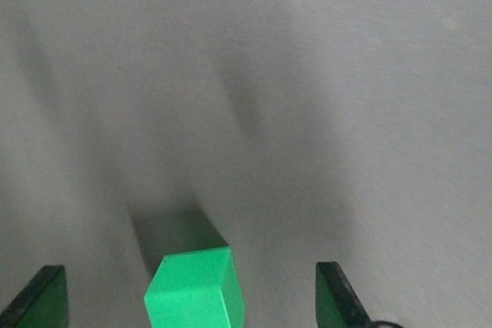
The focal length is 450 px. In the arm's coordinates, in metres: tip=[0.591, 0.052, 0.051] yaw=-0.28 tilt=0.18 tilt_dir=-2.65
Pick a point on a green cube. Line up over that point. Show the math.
Green cube: pixel (192, 300)
Spot straight below the gripper: (214, 230)
Offset right in the image ≈ -0.005 m
Offset up in the image ≈ -0.016 m
Image right, in the arm's axes = (cos(yaw), sin(yaw)) = (cos(-0.28), sin(-0.28)) = (0.961, -0.276)
Image up, in the arm's axes = (-sin(yaw), cos(yaw)) = (0.276, 0.961)
Move = offset right × image right + offset up × image up = -0.005 × (0.961, -0.276) + (-0.016) × (0.276, 0.961) = (-0.009, -0.014) m
New position = tip + move = (0.591, 0.052) + (-0.009, -0.014) = (0.582, 0.038) m
Length of the move = √((-0.009)² + (-0.014)²) = 0.017 m
Lined up before moving (within 0.02 m)? 0.017 < 0.02, so yes
